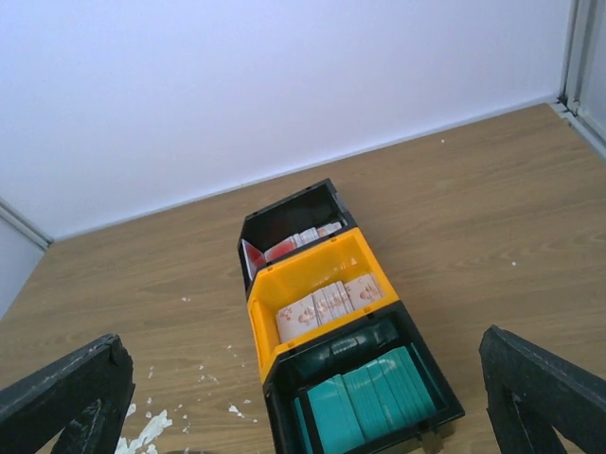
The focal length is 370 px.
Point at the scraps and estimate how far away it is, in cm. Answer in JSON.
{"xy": [143, 436], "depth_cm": 46.3}
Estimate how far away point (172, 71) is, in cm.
61.6
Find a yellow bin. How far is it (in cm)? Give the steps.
Location: (303, 266)
Edges: (252, 331), (374, 257)
Span in pixels = sqrt((374 - 252)^2 + (331 - 257)^2) = 143 px
Actual span: about 18.2 cm
Distance from the camera = focal length * actual span / span in pixels = 370 * 18.2 / 143 = 47.1 cm
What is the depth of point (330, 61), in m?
0.605
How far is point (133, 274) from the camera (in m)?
0.696
